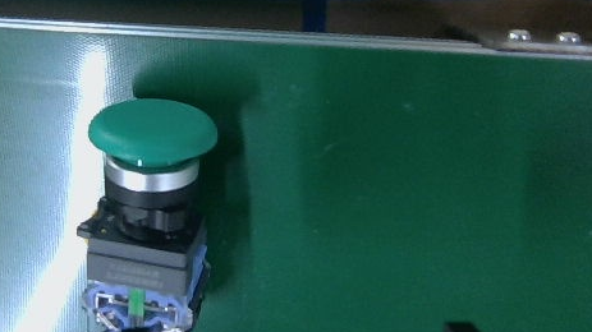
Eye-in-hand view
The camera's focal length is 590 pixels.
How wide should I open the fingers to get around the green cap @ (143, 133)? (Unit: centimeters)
Somewhere near 3.7 centimeters.
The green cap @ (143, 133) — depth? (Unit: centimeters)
It's roughly 17.2 centimeters from the lens.
